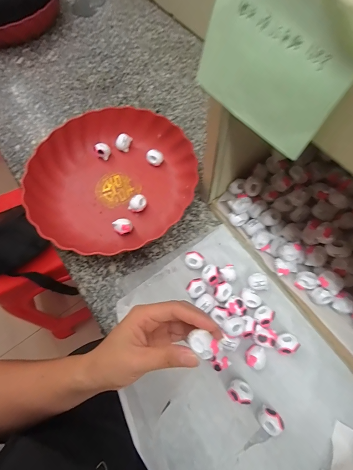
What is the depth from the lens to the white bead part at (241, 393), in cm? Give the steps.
Edge pixels: (227, 391), (252, 391)
Physical size across the view ~ 2.8 cm
Size in the image = 252 - 227 = 25 px
Focal length ~ 260 px
Distance from the camera = focal length * physical size / size in the image = 260 * 2.8 / 25 = 29.1 cm
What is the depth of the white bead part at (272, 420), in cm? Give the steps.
Edge pixels: (260, 410), (282, 432)
Physical size across the view ~ 3.3 cm
Size in the image = sqrt((282 - 260)**2 + (432 - 410)**2) = 31 px
Distance from the camera = focal length * physical size / size in the image = 260 * 3.3 / 31 = 27.7 cm
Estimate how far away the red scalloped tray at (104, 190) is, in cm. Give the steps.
Edge pixels: (21, 184), (198, 183)
Physical size across the view ~ 26.7 cm
Size in the image = sqrt((198 - 21)**2 + (184 - 183)**2) = 177 px
Distance from the camera = focal length * physical size / size in the image = 260 * 26.7 / 177 = 39.2 cm
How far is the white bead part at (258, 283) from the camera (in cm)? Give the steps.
Edge pixels: (247, 281), (268, 281)
Physical size across the view ~ 2.6 cm
Size in the image = 268 - 247 = 21 px
Distance from the camera = focal length * physical size / size in the image = 260 * 2.6 / 21 = 32.2 cm
